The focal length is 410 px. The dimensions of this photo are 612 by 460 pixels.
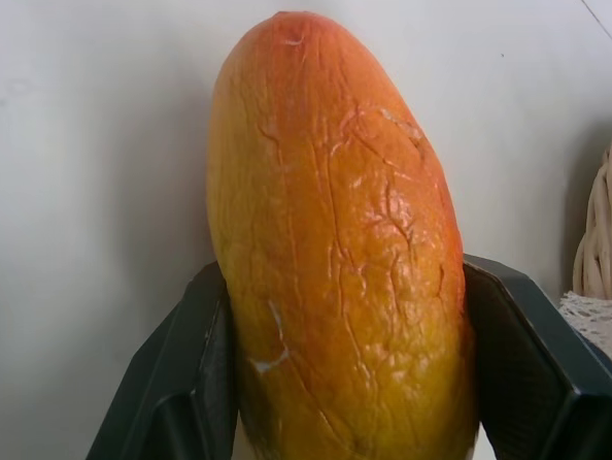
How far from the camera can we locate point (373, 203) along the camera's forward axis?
0.06 metres

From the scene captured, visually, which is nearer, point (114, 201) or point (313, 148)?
point (313, 148)

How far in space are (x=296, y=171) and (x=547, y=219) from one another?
14.9 centimetres

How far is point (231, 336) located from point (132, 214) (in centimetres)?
4.3

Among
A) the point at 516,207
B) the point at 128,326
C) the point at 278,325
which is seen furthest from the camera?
the point at 516,207

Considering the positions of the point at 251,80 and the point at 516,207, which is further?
the point at 516,207

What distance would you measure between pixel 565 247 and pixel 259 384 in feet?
0.53

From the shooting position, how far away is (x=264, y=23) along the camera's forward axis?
0.244 ft

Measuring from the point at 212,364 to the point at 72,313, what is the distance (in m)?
0.04

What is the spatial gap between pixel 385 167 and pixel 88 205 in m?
0.07

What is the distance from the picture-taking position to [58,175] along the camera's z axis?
0.09m

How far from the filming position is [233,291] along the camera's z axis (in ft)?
0.23

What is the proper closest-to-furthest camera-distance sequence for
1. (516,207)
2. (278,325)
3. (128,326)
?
(278,325), (128,326), (516,207)

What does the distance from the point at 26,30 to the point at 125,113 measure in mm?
29

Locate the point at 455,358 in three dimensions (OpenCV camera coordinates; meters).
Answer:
(0.024, 0.021, 0.066)

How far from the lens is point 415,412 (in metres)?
0.06

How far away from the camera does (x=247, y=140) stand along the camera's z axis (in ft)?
0.23

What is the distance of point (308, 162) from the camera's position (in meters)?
0.06

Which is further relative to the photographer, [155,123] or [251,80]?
[155,123]

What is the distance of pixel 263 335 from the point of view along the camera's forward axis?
2.53 inches

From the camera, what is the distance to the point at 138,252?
0.306 ft

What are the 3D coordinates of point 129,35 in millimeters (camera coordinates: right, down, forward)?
(-45, -50, 103)

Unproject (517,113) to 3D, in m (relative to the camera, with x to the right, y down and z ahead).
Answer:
(0.091, -0.050, 0.176)
